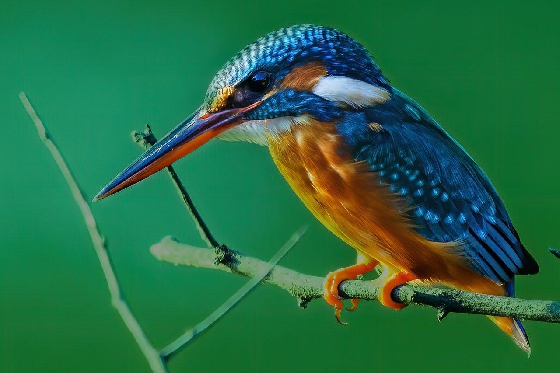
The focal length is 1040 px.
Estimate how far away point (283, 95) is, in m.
0.248
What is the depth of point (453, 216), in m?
0.249
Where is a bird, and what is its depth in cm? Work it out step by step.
Location: (359, 166)
Edge pixels: (218, 71), (534, 273)
Apparent span = √((534 - 218)² + (273 - 71)²) = 375 px
Actual span ≈ 9.0 cm
Distance from the camera = focal length × actual span / apparent span = 1040 × 9.0 / 375 = 25.0 cm
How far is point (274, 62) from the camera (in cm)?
24.8
